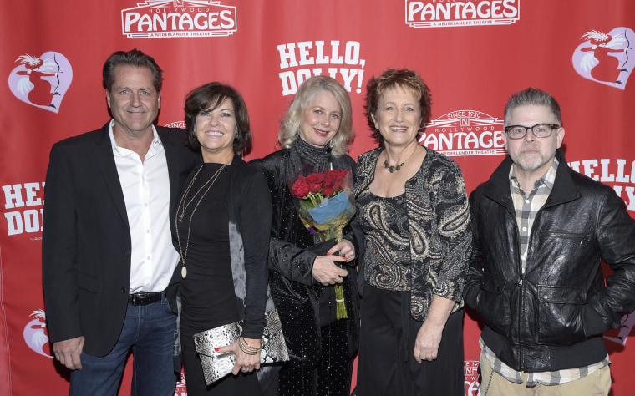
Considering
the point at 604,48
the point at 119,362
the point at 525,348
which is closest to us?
the point at 525,348

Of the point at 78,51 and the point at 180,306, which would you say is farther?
the point at 78,51

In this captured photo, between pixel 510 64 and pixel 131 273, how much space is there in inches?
117

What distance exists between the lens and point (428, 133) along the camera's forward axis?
3.60m

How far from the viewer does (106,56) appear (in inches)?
140

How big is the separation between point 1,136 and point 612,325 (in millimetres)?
4128

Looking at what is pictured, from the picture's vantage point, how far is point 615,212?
228cm

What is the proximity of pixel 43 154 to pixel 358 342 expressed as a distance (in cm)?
270

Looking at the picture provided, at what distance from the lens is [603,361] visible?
2379 millimetres

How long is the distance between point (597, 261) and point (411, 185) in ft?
3.28

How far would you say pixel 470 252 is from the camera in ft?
8.22

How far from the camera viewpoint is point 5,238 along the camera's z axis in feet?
11.8

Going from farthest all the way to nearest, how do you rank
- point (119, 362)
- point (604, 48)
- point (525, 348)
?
point (604, 48) → point (119, 362) → point (525, 348)

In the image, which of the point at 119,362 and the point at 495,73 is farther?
the point at 495,73

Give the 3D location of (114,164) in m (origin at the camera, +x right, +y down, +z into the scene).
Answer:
(-1.16, -0.19, 2.70)

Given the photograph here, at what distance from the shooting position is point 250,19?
354 centimetres

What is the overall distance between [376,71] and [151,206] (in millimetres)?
1893

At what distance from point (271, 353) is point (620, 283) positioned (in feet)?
5.77

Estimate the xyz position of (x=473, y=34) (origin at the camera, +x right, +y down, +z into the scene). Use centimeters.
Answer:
(114, -120, 349)

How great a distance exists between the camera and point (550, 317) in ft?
7.53

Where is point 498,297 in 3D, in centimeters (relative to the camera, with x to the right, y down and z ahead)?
(92, 50, 242)

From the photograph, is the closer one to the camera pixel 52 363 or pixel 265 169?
pixel 265 169

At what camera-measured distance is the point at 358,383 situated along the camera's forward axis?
2861 millimetres
